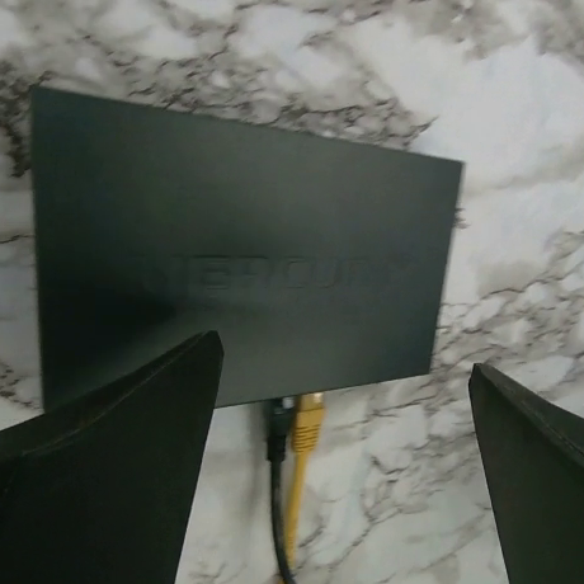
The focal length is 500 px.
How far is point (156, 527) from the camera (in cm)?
10.3
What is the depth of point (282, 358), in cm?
18.8
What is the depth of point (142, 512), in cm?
9.7
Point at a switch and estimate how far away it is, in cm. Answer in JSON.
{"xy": [234, 254], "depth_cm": 16.7}
